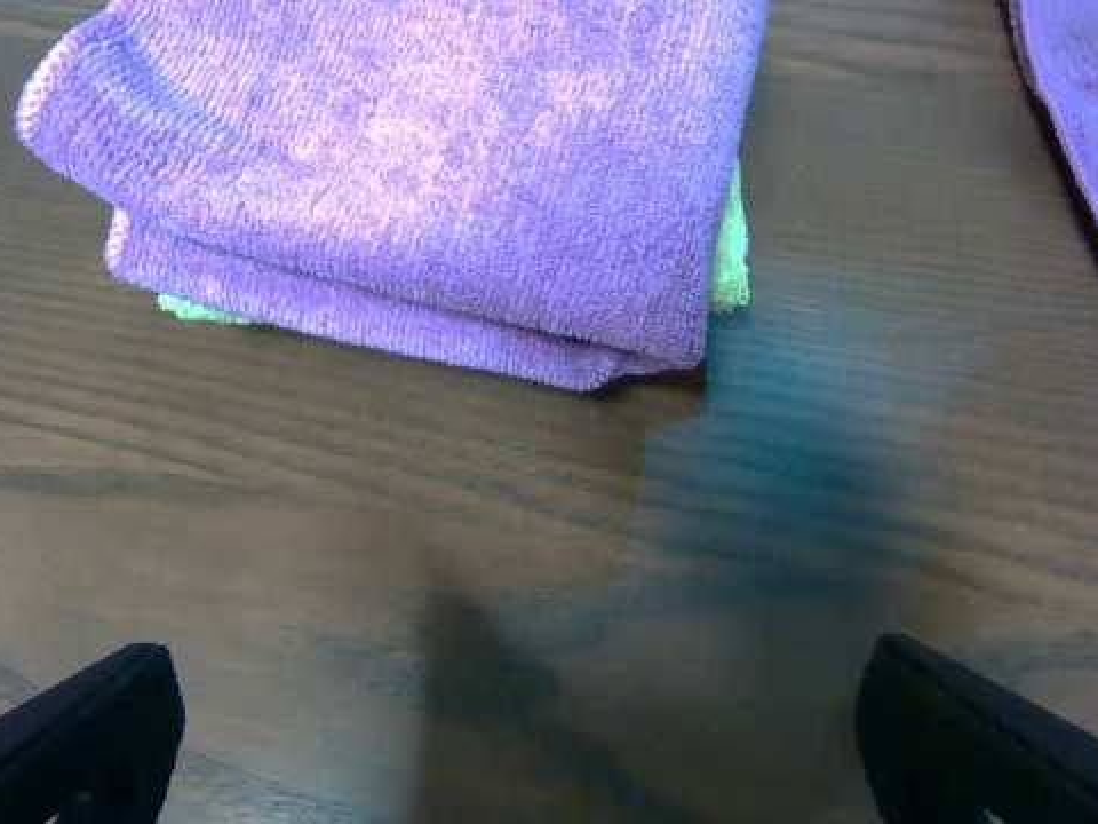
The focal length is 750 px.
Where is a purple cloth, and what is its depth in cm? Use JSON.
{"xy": [415, 179], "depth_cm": 15.0}
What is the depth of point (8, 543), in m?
0.202
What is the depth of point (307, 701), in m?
0.175
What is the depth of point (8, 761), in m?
0.069
